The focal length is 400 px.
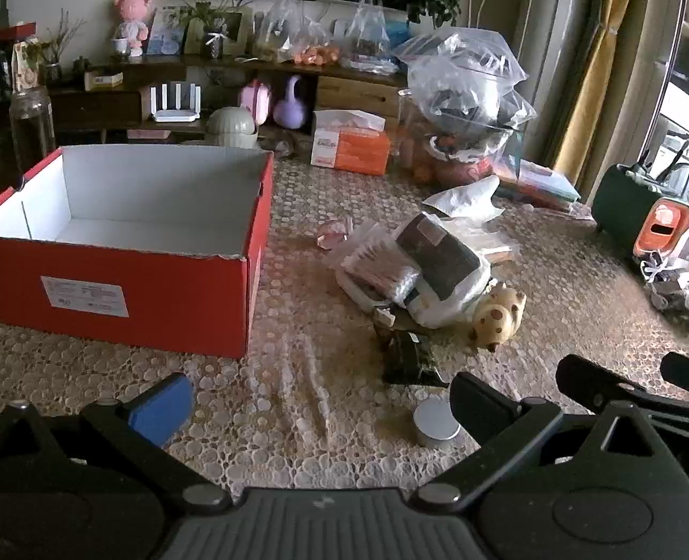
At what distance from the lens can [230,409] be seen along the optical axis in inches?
11.36

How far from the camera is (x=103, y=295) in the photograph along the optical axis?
0.883 feet

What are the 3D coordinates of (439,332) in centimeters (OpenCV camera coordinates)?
(9.6, 5.2, 39.8)

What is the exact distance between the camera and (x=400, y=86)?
64.91 inches

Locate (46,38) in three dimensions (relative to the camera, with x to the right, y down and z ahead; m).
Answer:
(-1.724, -1.430, 1.547)

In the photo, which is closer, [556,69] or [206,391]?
[206,391]

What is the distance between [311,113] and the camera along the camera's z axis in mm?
1770

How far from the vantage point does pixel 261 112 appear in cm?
171.4

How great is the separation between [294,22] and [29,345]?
1.762m

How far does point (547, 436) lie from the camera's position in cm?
7.7

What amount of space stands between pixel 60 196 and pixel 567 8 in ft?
6.518

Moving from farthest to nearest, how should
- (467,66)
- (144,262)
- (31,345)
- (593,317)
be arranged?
(467,66) > (593,317) > (31,345) > (144,262)

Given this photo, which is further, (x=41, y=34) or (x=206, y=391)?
(x=41, y=34)

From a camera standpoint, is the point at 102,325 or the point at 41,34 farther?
the point at 41,34

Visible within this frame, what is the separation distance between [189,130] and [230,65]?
38.9 cm

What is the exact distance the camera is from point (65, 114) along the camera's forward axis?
1583mm

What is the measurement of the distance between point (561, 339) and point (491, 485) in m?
0.425

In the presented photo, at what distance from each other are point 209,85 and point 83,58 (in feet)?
2.465

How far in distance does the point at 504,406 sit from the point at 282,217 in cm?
46.4

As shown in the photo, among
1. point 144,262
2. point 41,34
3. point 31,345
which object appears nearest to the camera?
point 144,262

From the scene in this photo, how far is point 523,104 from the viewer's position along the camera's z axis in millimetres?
612

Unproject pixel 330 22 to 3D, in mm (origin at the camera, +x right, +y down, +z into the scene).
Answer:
(-54, -1286, 1715)

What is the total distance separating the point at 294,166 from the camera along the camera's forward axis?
67.1 centimetres
